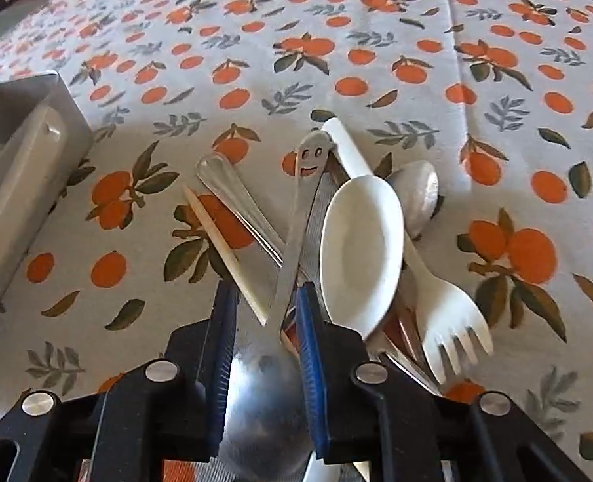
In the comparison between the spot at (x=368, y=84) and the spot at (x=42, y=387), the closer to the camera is the spot at (x=42, y=387).
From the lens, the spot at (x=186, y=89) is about 26.9 centimetres away.
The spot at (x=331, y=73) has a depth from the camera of 25.1 centimetres.
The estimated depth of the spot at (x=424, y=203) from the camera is 17.0 centimetres.
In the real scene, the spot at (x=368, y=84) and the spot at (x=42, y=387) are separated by 25.1 centimetres, point to point.
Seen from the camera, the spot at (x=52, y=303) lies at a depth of 17.9 centimetres.
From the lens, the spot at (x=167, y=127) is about 24.6 centimetres away.
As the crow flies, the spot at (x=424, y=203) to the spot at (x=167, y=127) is 17.0 centimetres.
